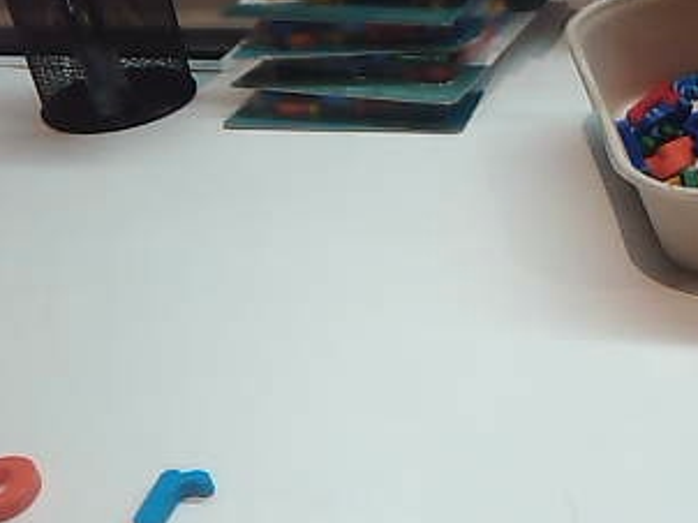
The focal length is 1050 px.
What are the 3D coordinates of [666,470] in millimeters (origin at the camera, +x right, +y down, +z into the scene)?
(94, 62, 301)

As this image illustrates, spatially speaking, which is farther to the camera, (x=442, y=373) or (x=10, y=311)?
(x=10, y=311)

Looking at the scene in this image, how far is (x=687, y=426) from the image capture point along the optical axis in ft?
1.035

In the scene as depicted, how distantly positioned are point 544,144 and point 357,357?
0.582 ft

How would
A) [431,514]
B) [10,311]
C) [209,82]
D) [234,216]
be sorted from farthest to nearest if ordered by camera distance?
1. [209,82]
2. [234,216]
3. [10,311]
4. [431,514]

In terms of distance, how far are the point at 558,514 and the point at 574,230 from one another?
16.2 centimetres

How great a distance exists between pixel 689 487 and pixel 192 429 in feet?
0.535

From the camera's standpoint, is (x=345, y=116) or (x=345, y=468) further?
(x=345, y=116)

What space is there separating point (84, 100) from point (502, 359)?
0.322 metres

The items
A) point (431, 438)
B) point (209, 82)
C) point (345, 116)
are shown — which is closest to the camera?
point (431, 438)

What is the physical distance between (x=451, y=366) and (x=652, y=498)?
0.304 feet

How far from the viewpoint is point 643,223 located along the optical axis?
0.425 metres

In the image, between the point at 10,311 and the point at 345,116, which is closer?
the point at 10,311

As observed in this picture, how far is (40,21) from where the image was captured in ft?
1.892

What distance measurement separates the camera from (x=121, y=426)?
1.197 ft

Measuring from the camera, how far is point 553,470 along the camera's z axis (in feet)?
1.017

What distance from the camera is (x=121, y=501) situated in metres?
0.333

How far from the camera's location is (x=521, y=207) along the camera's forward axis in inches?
17.79

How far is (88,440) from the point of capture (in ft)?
1.186

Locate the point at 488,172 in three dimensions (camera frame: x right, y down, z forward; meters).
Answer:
(0.064, -0.041, 0.484)

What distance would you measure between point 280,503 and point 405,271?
0.131 meters

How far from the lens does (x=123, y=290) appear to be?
1.455 feet

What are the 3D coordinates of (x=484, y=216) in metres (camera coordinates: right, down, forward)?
(0.058, -0.020, 0.451)
